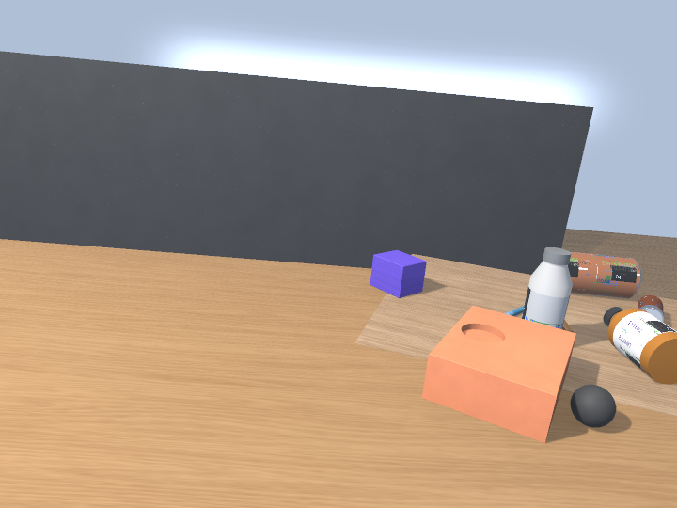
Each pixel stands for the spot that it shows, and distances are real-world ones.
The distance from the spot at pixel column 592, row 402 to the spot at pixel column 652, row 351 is 152 millimetres.
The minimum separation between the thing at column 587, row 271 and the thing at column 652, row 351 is 134 millimetres.
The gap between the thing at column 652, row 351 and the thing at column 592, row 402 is 114 millimetres.
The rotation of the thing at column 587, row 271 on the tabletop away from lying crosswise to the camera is 3°.
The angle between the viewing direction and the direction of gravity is 72°.
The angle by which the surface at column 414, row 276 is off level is 90°.
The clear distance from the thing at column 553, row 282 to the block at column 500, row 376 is 31 millimetres.
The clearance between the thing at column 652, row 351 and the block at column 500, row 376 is 80 millimetres.
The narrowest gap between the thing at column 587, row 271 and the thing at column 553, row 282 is 179 millimetres.
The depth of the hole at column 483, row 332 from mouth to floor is 8 millimetres.
